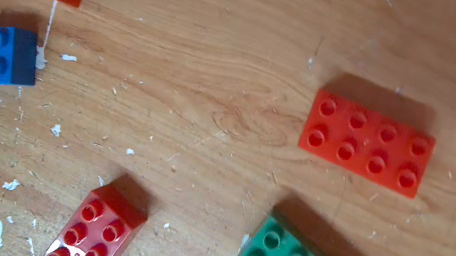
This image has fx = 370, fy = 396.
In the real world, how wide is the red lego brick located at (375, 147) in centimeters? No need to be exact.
~3 cm
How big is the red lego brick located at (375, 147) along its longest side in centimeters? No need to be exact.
~6 cm
